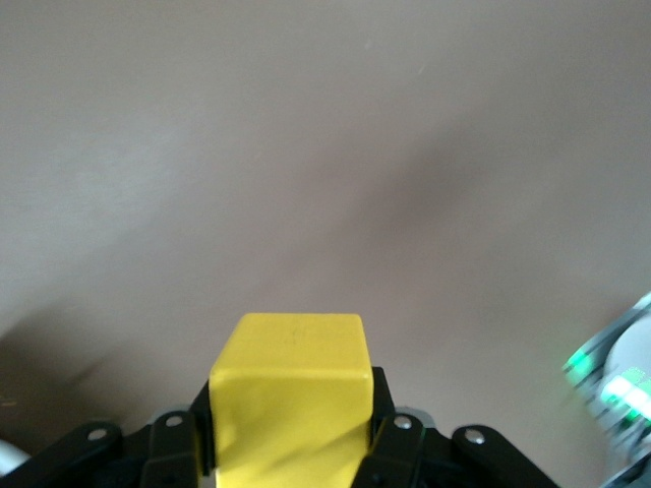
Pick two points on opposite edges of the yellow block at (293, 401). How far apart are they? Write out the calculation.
Physical size ≈ 5.1 cm
Opposite edges: (211, 401), (371, 401)
Apparent size = 371 - 211 = 160 px
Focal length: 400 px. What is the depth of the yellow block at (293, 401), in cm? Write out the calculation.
Depth = focal length · physical size / apparent size = 400 · 5.1 / 160 = 12.7 cm
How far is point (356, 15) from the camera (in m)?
0.42
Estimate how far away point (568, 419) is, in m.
0.60
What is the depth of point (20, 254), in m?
0.42
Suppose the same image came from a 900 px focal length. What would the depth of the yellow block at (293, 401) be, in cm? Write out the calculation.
Depth = focal length · physical size / apparent size = 900 · 5.1 / 160 = 28.7 cm
